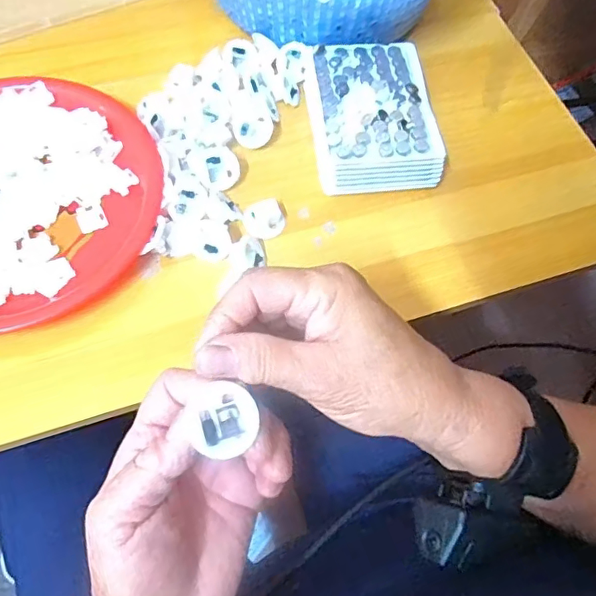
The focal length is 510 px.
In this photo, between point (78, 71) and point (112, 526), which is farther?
point (78, 71)

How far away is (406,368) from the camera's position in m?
0.228

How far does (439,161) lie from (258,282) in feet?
0.769

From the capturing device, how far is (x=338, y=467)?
379 millimetres

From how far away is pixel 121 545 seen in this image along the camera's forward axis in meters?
0.210

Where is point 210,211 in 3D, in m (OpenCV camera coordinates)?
(-0.068, -0.067, 0.396)

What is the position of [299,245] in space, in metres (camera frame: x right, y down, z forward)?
(0.001, -0.042, 0.405)

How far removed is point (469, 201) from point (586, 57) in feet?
2.914

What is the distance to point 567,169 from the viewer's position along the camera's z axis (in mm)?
451

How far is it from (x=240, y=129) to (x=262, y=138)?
19 millimetres

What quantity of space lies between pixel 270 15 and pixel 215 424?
0.371 meters

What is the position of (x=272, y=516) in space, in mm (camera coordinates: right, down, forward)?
(-17, 147, 343)

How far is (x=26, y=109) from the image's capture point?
0.426 m

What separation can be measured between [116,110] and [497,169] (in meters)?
0.332

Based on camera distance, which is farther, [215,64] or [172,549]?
[215,64]

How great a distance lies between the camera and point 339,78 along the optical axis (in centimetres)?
42.8

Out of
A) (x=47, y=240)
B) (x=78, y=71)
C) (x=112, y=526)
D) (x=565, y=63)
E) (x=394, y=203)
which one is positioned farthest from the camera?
(x=565, y=63)

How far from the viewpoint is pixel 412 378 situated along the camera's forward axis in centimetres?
22.8

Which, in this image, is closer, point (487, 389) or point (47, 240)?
point (487, 389)

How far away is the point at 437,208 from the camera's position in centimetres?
43.2

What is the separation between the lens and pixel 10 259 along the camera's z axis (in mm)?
380

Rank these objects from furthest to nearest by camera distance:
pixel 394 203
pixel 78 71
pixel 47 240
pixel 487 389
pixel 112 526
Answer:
pixel 78 71, pixel 394 203, pixel 47 240, pixel 487 389, pixel 112 526

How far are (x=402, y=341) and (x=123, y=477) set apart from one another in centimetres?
13.5
